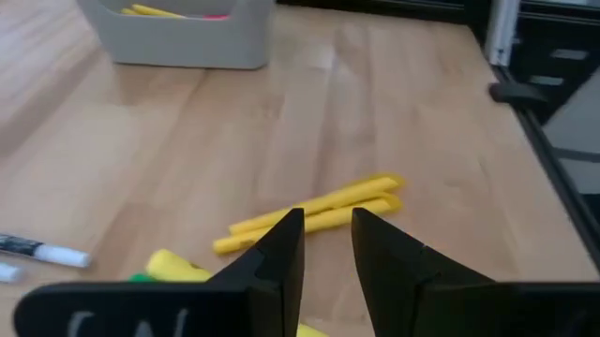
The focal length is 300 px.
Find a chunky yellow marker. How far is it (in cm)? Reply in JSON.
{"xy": [359, 191], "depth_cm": 22.6}
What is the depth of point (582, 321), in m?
0.036
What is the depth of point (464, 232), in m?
0.225
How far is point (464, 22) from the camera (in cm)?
46.1
